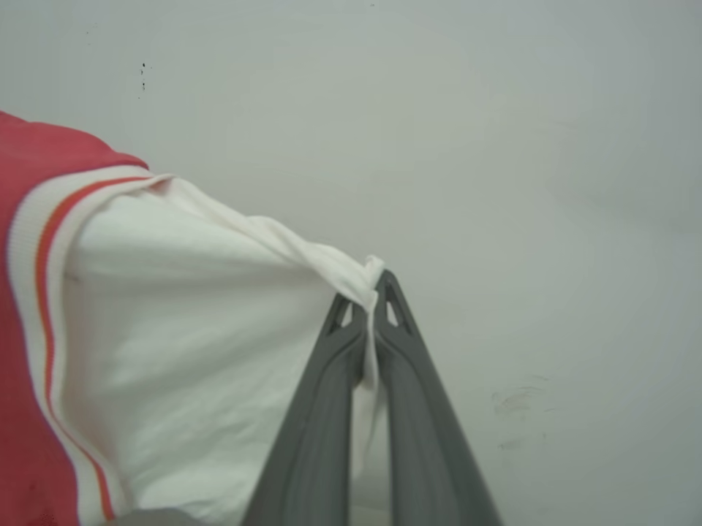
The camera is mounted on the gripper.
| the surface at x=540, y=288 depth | 51.5 centimeters. |
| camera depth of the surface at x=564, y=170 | 46.0 centimeters. |
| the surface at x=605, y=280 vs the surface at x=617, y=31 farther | The surface at x=605, y=280. |
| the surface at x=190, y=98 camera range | 47.9 centimeters. |
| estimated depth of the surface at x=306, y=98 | 46.3 centimeters. |
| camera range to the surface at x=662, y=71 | 40.3 centimeters. |
